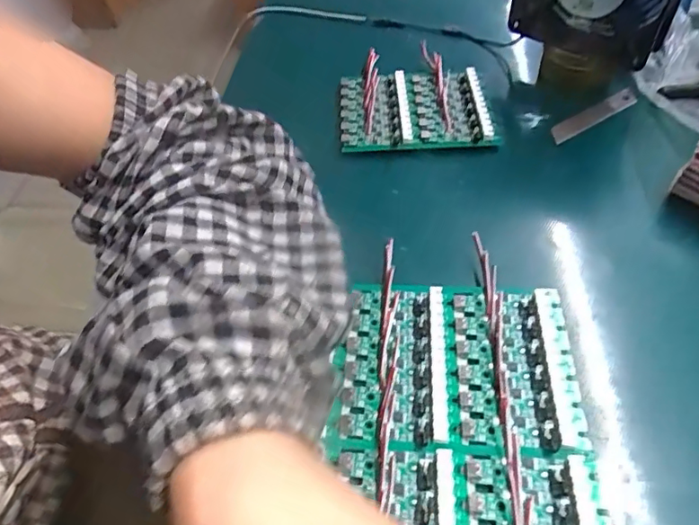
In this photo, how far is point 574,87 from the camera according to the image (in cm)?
46.0

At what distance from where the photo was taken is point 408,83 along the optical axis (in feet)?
1.522

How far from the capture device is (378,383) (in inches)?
11.80

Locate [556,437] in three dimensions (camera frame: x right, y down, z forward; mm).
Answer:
(104, 88, 273)

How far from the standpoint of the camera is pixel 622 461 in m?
0.266

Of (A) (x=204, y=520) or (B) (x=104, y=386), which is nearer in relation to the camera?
(A) (x=204, y=520)

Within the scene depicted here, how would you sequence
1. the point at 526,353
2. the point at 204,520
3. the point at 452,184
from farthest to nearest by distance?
the point at 452,184
the point at 526,353
the point at 204,520

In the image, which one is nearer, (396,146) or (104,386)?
(104,386)

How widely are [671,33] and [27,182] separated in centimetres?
151.9

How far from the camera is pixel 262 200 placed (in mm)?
263

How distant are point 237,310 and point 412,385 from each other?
0.143m

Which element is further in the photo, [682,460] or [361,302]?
[361,302]

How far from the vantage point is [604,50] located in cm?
42.7

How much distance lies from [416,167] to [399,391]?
0.185 m

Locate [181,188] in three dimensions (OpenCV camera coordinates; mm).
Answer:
(-77, -34, 249)

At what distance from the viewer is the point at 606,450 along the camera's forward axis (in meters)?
0.269

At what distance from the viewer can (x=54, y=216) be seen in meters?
1.478

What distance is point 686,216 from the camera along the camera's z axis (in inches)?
14.57

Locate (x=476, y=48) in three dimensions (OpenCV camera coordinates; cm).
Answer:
(12.4, -20.9, 52.9)

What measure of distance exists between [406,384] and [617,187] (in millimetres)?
240

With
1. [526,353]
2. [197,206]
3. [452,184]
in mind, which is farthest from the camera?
[452,184]

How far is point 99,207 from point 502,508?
9.61 inches

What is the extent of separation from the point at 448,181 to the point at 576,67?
15.9 cm
